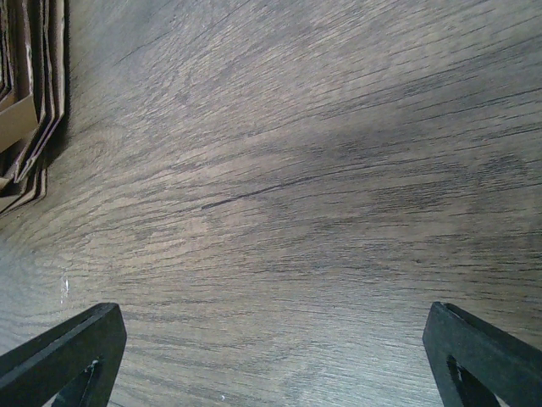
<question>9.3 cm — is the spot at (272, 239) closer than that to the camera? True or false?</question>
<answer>False.</answer>
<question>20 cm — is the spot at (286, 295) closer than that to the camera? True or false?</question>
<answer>True.</answer>
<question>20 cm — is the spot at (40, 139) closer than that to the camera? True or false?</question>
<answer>False.</answer>
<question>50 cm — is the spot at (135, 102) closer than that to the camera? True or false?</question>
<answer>True.</answer>
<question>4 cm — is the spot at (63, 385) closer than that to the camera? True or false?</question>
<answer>False.</answer>
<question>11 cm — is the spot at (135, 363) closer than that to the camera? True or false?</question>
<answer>False.</answer>
